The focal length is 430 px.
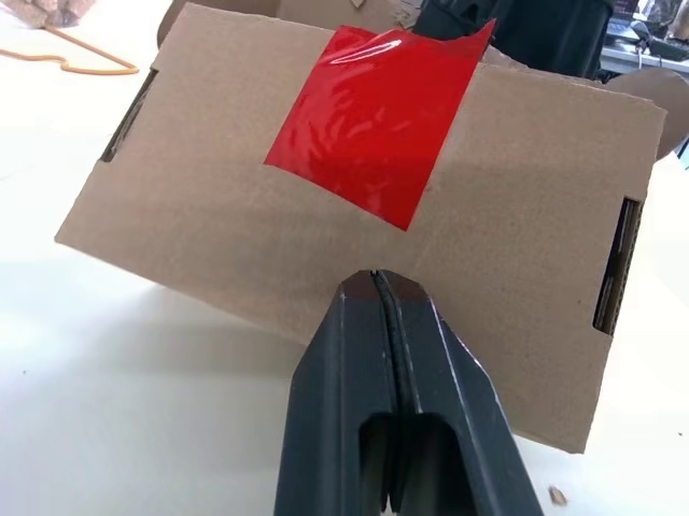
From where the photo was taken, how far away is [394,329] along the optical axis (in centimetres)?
7.0

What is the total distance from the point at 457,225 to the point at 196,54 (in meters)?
0.10

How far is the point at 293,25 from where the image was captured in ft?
0.42

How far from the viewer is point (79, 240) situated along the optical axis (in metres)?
0.12

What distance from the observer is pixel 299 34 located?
0.412 feet

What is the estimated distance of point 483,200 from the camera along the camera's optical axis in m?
0.10

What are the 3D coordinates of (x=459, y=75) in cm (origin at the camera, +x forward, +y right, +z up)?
(11.4, 3.1, 5.0)

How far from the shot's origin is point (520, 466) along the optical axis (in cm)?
5.6

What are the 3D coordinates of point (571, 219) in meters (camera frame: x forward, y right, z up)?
(0.102, 0.055, 0.010)

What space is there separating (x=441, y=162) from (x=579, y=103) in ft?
0.13

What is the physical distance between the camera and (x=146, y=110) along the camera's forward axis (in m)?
0.13

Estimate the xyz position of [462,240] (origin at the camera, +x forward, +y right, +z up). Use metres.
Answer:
(0.103, 0.029, 0.005)

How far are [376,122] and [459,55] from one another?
3.0cm

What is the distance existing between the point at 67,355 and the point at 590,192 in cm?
18.0

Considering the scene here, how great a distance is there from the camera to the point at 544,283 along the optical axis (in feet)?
0.33

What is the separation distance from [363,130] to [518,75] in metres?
0.04

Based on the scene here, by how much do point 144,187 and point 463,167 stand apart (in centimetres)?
8.8

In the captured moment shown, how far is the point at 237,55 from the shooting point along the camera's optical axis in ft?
0.42
